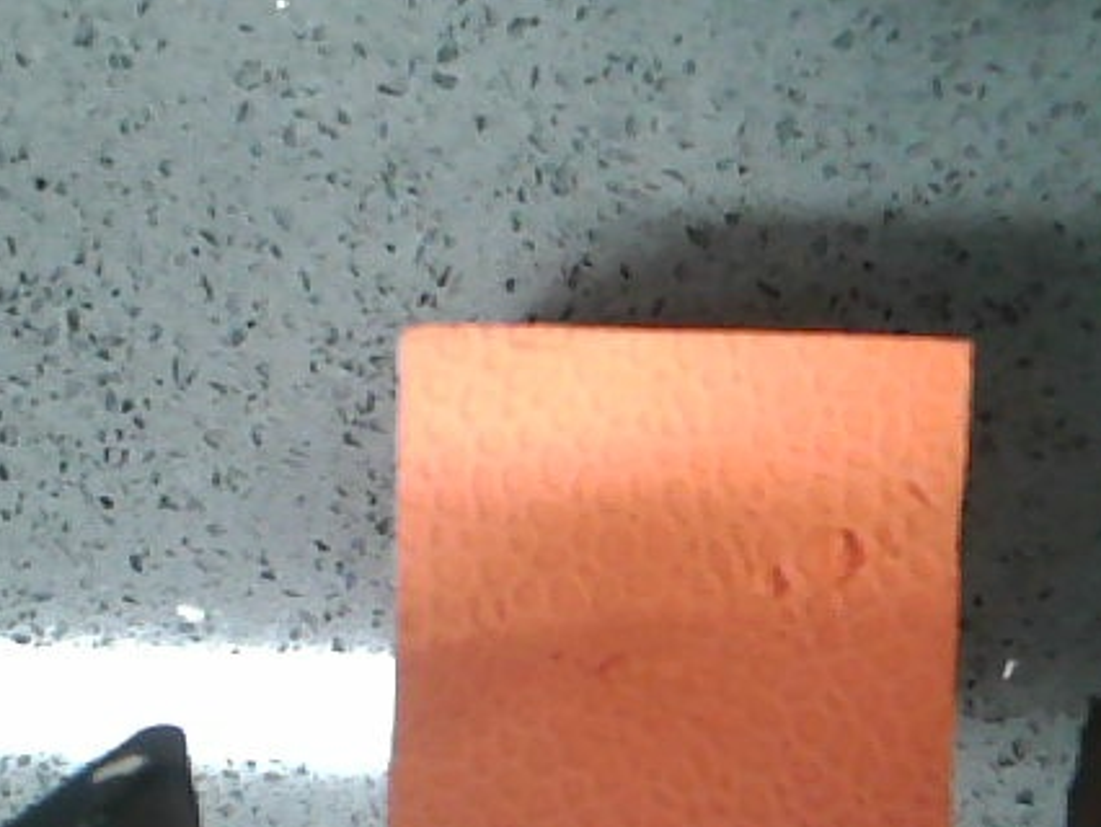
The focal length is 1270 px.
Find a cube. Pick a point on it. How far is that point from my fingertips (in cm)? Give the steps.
Where the fingertips would meet: at (665, 812), depth ≈ 11.7 cm
Cube: at (683, 611), depth ≈ 13.3 cm
Forward = object depth − fingertip depth = 13.3 − 11.7 = 1.6 cm
Right of the fingertips ≈ 0.2 cm
Down from the fingertips ≈ -1.6 cm
Total distance = √(forward² + right² + down²) = √(1.6² + 0.2² + (-1.6)²) = 2.3 cm
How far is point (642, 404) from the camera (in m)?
0.132
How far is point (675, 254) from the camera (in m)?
0.192
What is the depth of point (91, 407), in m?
0.195
